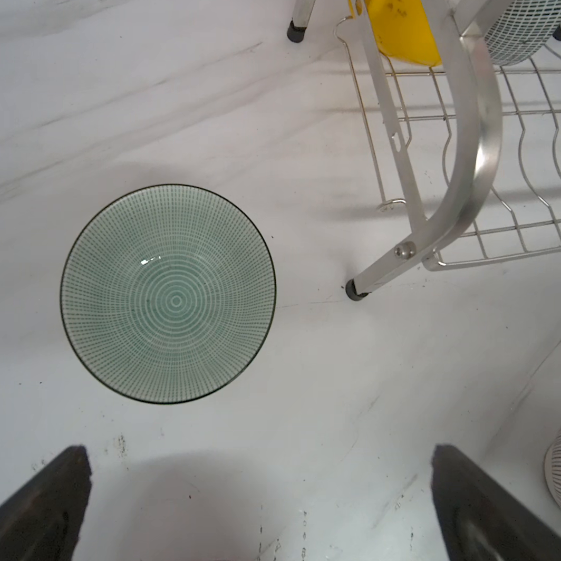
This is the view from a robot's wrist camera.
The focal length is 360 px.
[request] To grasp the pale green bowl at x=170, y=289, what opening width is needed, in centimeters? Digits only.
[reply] 11.3
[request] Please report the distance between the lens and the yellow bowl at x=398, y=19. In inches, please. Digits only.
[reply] 8.7
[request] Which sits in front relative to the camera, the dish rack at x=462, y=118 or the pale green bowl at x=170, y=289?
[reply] dish rack
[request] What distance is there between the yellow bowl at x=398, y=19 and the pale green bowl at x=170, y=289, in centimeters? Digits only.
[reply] 21.7
